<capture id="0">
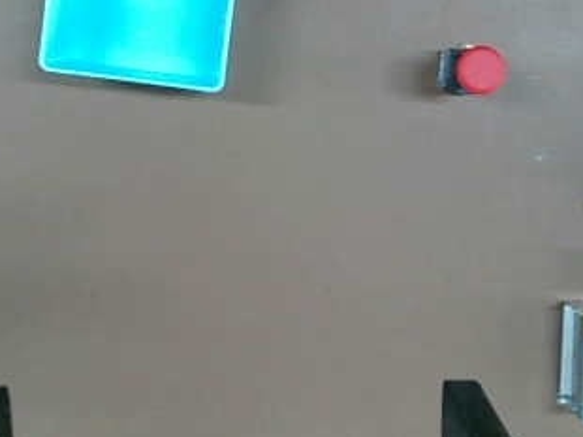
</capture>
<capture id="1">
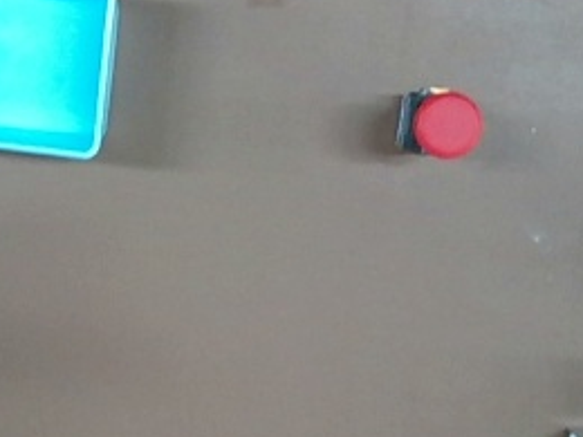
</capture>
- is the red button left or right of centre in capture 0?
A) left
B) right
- B
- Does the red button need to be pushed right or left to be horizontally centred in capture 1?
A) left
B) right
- A
